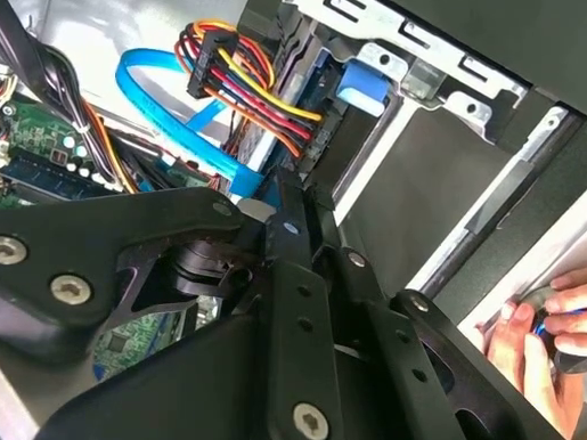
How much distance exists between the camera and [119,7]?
0.909 feet

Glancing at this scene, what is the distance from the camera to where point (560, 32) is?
0.444 feet

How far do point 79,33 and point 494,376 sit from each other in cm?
30.0

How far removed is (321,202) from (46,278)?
0.098 m

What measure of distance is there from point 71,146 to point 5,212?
25.1cm

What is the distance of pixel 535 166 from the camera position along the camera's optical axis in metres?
0.159

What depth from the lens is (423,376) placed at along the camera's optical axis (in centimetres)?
8.4

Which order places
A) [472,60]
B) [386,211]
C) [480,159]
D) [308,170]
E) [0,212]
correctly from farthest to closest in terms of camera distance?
[386,211], [480,159], [308,170], [472,60], [0,212]

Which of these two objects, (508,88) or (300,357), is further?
(508,88)

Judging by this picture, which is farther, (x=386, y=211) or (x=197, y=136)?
(x=386, y=211)

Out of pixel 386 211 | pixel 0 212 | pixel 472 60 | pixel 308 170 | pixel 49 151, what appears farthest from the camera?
pixel 49 151

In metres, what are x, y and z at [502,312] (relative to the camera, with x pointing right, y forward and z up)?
(0.188, 0.418, -0.084)

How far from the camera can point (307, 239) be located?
119mm

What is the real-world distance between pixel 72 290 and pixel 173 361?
19 mm

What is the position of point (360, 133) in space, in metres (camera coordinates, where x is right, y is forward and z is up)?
(0.024, 0.168, 0.031)

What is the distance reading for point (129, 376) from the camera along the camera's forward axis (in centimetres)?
6.3

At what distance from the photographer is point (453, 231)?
0.575 ft

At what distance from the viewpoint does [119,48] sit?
290 mm

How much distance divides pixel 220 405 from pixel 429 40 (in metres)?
0.119

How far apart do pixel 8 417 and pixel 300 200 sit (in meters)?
0.096

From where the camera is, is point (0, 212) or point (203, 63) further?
point (203, 63)

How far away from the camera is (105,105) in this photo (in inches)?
12.06

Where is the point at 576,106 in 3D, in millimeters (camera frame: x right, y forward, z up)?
(88, 146, 35)
